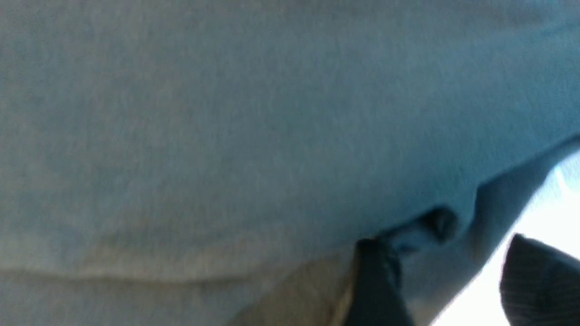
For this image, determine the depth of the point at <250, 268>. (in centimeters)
~12.2cm
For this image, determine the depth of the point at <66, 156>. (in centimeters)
~10.4cm
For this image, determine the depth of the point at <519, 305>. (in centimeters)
~10.9cm
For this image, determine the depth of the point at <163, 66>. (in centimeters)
~10.8cm
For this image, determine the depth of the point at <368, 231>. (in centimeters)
~13.1cm
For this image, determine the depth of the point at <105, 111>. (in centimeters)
~10.6cm
